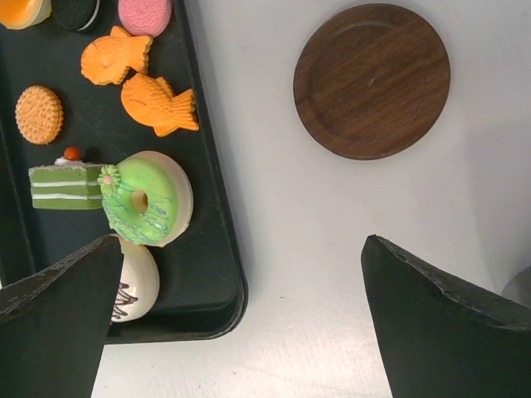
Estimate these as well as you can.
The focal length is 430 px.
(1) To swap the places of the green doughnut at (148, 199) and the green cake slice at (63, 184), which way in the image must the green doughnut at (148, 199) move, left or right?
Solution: Left.
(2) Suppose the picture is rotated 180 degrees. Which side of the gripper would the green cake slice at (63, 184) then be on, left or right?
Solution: Right.
